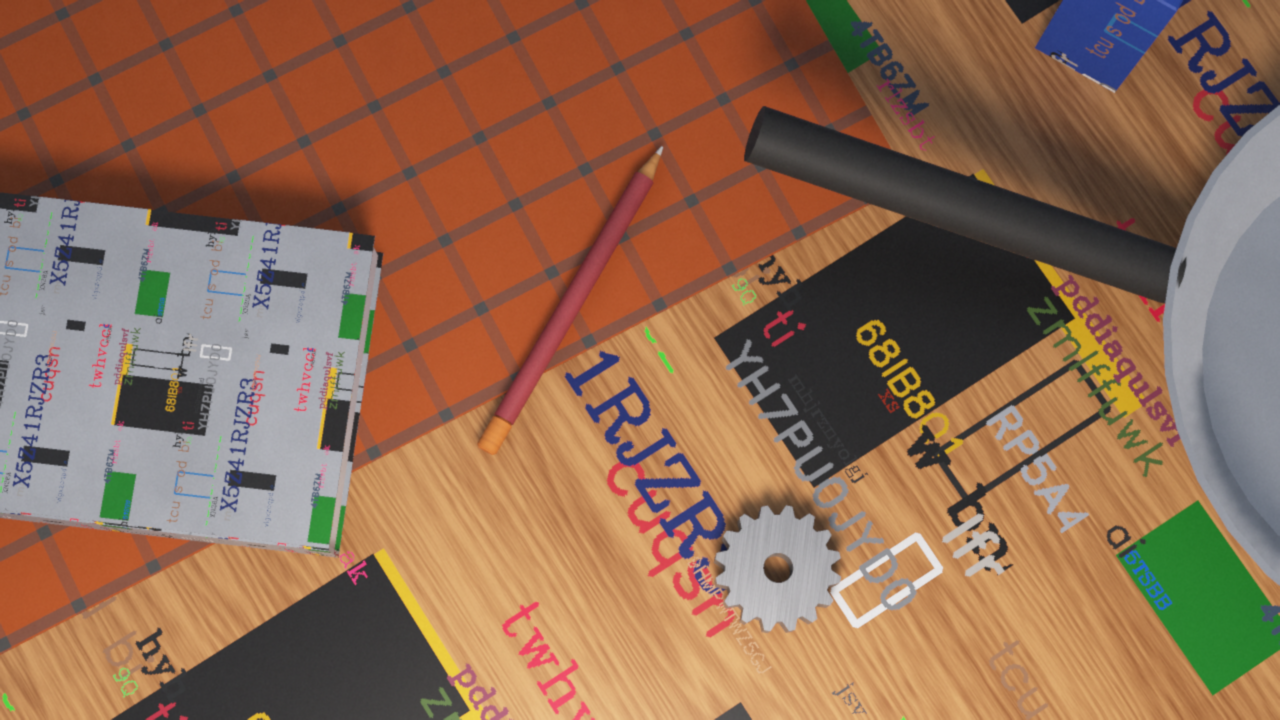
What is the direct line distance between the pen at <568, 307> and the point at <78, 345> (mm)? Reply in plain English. About 189 mm apart.
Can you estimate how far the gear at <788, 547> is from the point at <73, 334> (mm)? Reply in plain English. Best guess: 286 mm.
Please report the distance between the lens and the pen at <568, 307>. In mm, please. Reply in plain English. 757 mm or so.
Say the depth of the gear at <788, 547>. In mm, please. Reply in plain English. Roughly 733 mm from the viewpoint.
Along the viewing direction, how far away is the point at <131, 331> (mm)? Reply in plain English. The camera is 734 mm from the point at <131, 331>.
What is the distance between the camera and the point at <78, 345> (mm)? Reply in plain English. I'd estimate 733 mm.
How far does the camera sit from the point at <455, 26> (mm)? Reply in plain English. Estimated at 788 mm.
